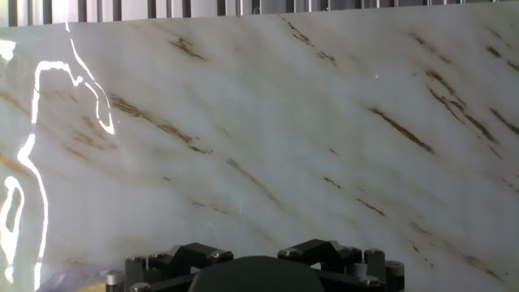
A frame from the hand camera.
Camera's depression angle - 89°
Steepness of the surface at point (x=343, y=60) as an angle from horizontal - 0°
